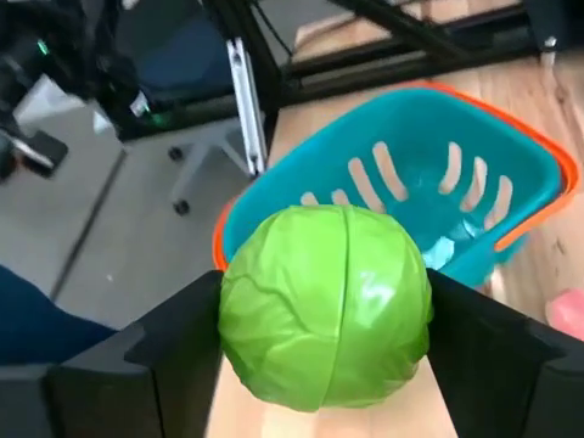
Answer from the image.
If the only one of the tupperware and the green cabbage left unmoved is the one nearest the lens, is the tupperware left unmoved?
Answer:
No
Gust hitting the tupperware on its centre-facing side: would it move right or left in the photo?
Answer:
Right
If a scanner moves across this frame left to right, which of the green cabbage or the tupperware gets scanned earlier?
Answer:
The green cabbage
